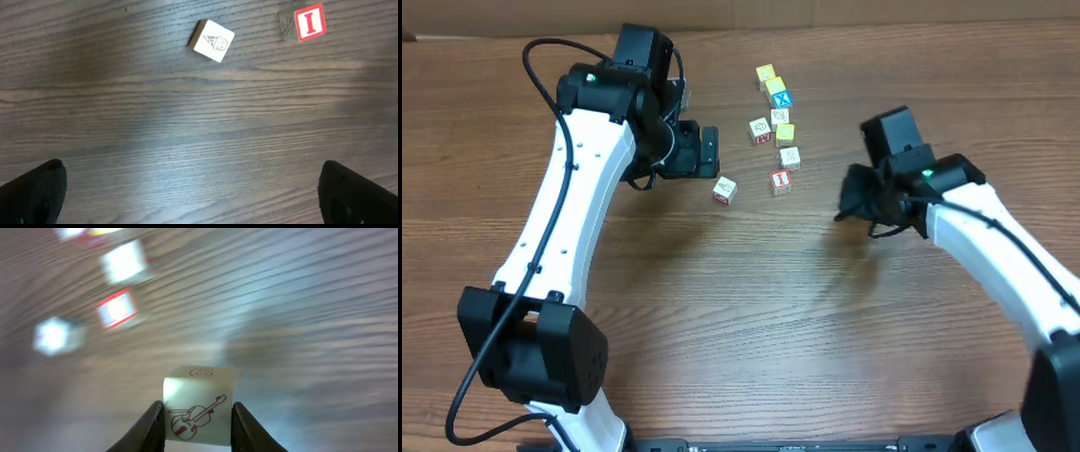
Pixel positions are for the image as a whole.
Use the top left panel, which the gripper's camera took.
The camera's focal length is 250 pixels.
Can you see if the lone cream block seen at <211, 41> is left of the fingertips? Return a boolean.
False
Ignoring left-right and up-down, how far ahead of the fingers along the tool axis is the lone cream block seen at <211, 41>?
Roughly 153 millimeters ahead of the tips.
